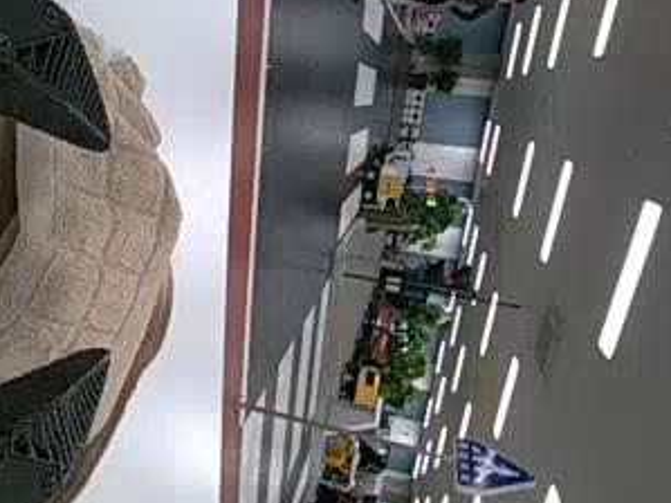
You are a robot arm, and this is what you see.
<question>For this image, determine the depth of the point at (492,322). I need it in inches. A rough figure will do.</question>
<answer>Estimated at 343in.</answer>
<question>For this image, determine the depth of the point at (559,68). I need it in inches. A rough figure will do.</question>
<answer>Estimated at 288in.</answer>
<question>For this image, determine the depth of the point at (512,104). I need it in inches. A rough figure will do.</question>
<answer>Estimated at 427in.</answer>
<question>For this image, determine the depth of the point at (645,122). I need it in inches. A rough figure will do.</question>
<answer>Estimated at 164in.</answer>
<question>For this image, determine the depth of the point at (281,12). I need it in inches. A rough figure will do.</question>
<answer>Estimated at 121in.</answer>
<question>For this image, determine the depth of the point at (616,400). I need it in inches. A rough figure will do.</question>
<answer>Estimated at 150in.</answer>
